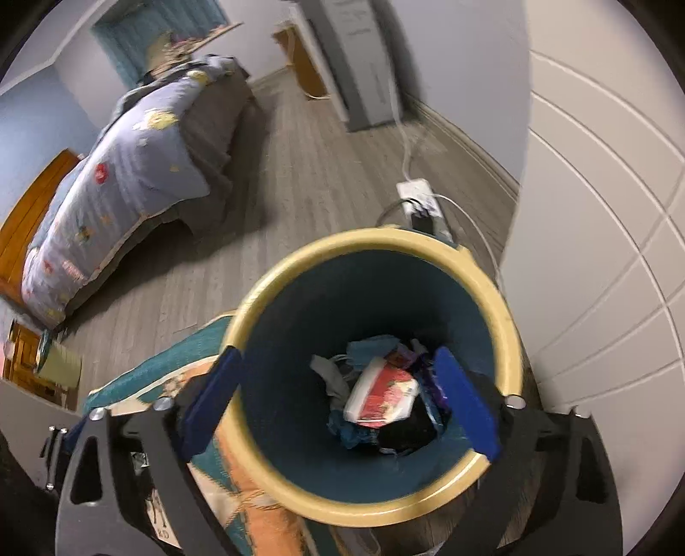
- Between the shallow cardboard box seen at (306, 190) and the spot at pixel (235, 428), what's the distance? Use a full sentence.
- I'd need a view that shows the shallow cardboard box, and this one doesn't.
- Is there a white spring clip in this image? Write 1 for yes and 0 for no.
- 0
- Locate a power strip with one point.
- (421, 200)
